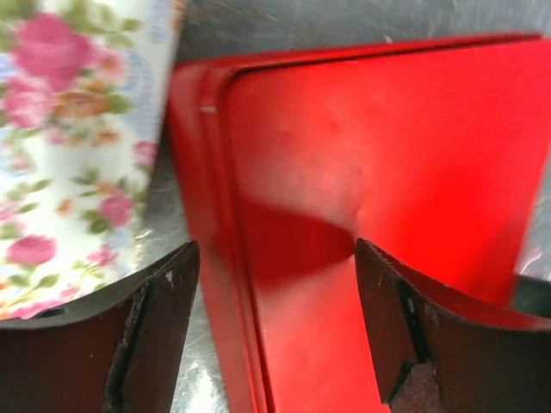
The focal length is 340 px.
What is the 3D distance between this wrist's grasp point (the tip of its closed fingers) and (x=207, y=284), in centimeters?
4.8

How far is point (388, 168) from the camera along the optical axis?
146 millimetres

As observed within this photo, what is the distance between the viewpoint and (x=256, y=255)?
0.125m

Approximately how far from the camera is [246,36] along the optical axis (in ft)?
0.529

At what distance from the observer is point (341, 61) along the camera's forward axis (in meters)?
0.119

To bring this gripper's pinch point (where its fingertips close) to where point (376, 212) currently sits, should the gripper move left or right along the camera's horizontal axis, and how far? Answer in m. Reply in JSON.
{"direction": "right", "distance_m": 0.044}

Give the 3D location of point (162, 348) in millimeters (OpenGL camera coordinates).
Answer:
(-36, -43, -102)

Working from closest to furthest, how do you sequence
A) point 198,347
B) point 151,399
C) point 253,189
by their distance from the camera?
point 151,399, point 253,189, point 198,347

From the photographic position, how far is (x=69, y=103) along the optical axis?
129 mm

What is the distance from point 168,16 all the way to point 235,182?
8.2cm

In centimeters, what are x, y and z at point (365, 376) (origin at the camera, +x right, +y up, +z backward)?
(4.5, -9.1, -17.9)

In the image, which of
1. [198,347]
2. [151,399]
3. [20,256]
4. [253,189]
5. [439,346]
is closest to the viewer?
[439,346]

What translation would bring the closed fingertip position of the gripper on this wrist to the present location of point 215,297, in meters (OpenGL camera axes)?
(-0.030, -0.025, -0.015)

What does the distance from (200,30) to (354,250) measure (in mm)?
120

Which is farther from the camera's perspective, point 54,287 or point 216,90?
point 54,287

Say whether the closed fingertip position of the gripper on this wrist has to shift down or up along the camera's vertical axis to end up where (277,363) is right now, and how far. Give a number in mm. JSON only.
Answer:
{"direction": "down", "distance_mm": 49}

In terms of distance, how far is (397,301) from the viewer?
0.097m

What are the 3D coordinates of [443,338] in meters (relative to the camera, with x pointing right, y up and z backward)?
(0.035, -0.028, -0.071)

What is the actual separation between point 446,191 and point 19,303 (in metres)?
0.204

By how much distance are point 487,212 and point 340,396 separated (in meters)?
0.135

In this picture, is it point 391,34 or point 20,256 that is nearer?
point 20,256

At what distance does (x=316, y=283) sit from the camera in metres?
0.143

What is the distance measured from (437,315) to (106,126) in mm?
137

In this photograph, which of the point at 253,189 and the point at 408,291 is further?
the point at 253,189

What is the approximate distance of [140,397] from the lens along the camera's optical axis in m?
0.087

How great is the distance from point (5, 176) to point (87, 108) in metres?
0.039

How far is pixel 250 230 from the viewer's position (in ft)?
0.395
